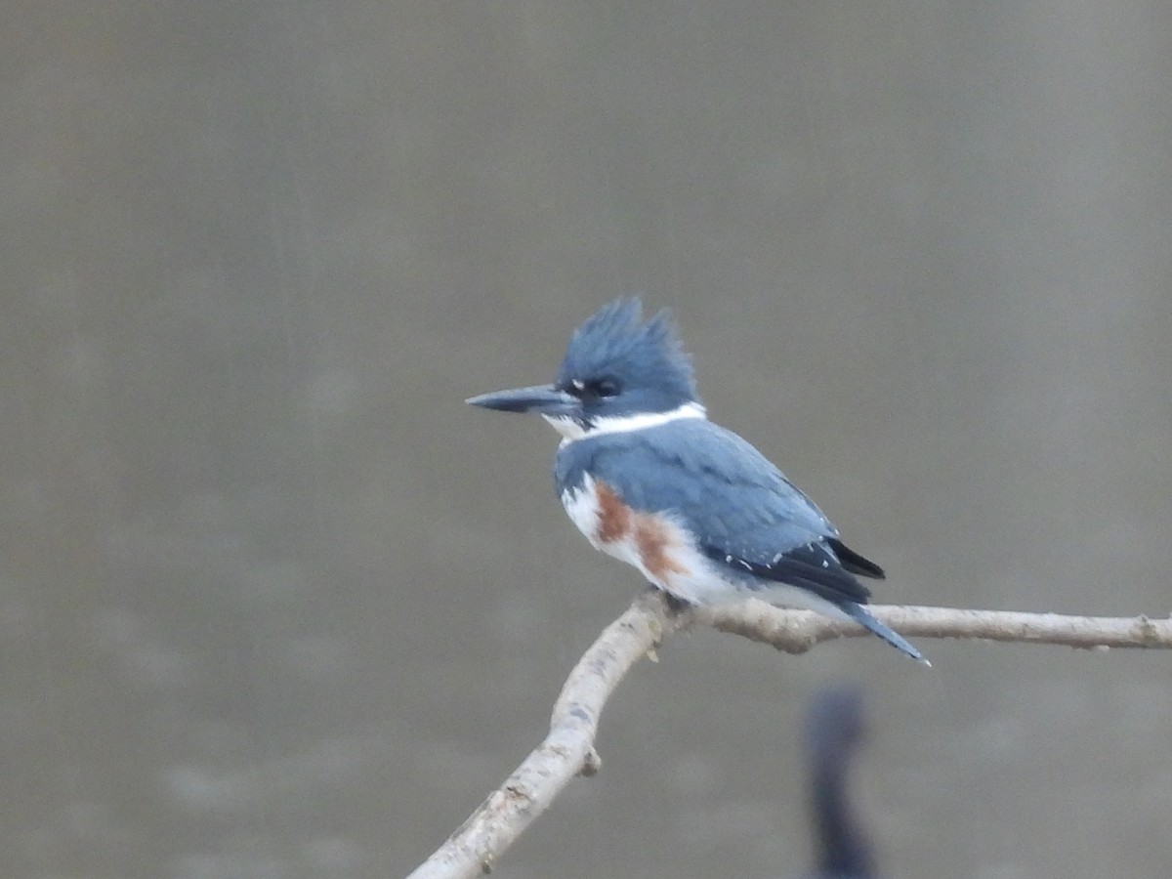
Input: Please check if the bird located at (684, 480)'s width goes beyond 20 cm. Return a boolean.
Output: False
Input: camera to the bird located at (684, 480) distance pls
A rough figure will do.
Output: 96 cm
